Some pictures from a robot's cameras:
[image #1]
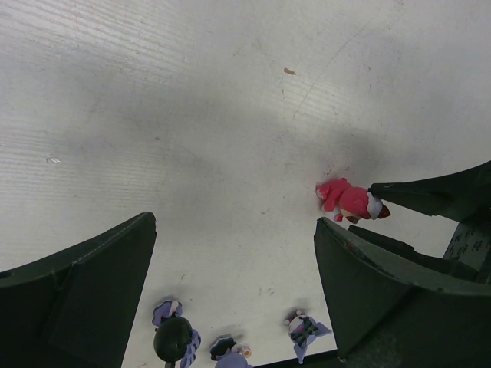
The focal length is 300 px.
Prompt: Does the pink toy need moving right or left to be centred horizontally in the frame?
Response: left

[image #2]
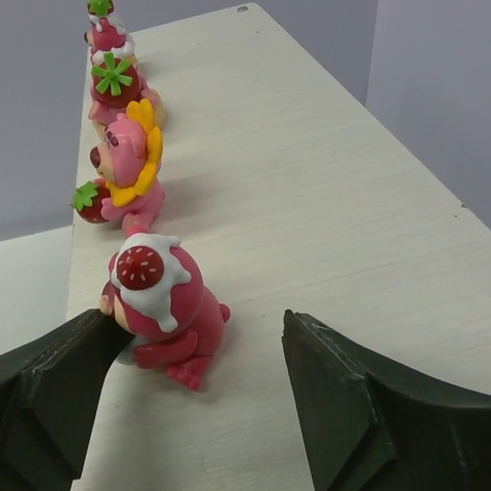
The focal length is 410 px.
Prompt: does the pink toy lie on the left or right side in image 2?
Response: left

